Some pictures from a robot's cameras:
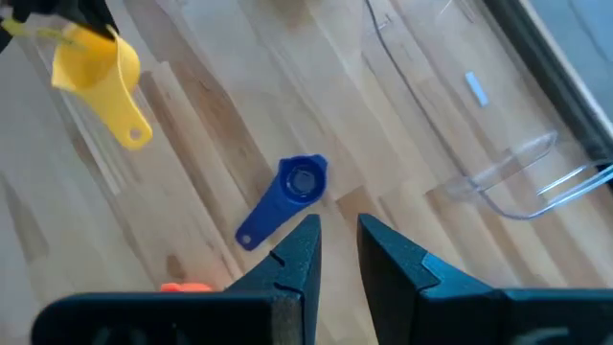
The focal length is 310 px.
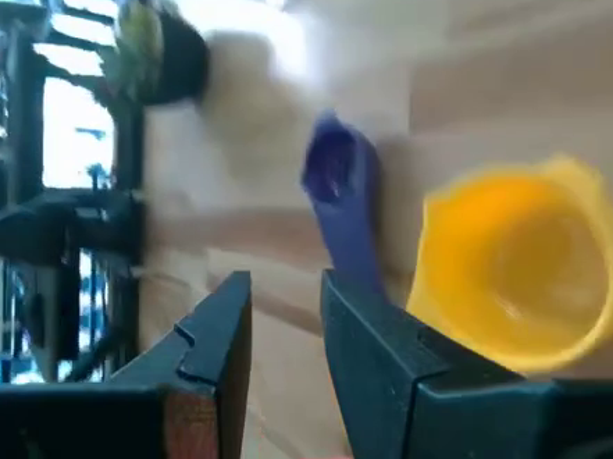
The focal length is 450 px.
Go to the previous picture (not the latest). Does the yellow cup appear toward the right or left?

left

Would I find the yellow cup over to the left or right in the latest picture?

right

